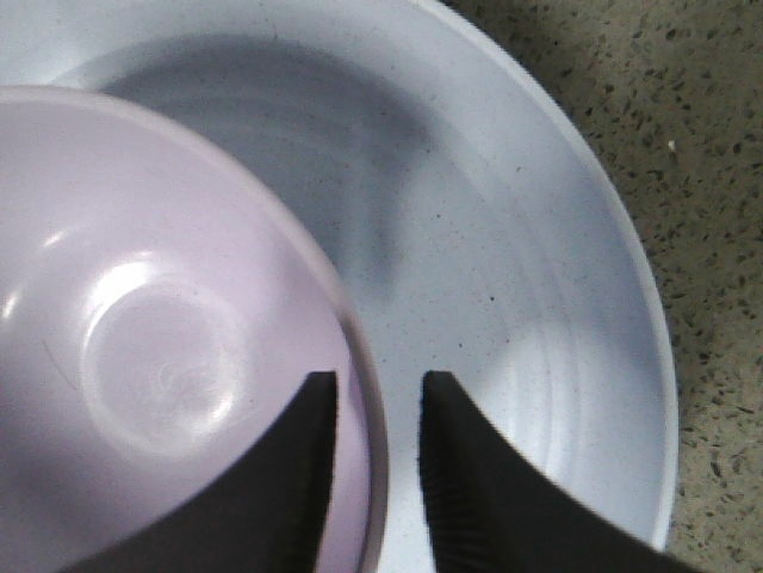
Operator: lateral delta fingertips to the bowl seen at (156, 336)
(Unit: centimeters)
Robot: left 6 cm
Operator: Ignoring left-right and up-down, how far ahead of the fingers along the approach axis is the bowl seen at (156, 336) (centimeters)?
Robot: approximately 4 cm
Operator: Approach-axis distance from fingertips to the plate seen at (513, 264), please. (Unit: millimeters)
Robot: approximately 35 mm
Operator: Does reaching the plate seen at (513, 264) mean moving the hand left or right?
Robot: right
